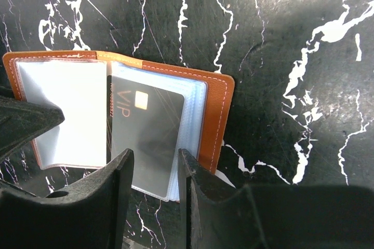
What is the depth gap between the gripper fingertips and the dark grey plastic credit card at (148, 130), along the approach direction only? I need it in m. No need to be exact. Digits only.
0.02

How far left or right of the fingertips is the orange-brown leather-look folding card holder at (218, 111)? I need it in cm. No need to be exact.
4 right

